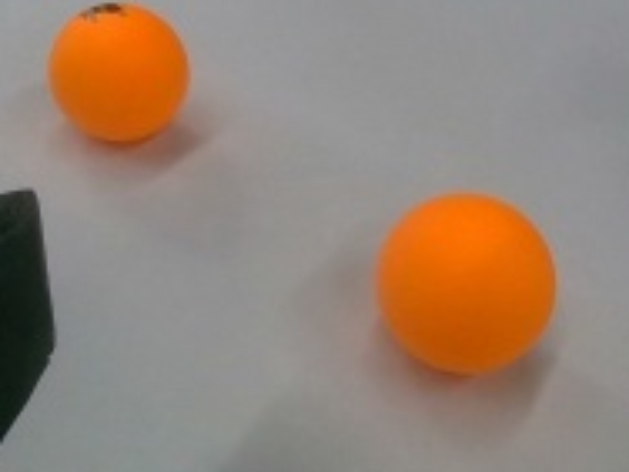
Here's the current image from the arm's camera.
The camera sees pixel (242, 41) at a depth of 0.272 m.
The depth of pixel (463, 272) is 0.150 m.
From the lens, pixel (543, 95) is about 0.270 m away.
Checking pixel (460, 105) against pixel (102, 440), the one with less depth is pixel (102, 440).
The camera depth at pixel (78, 1) is 0.279 m.
In camera coordinates, pixel (383, 31) has a depth of 0.291 m.
The distance of pixel (78, 1) from pixel (102, 440) is about 0.191 m.
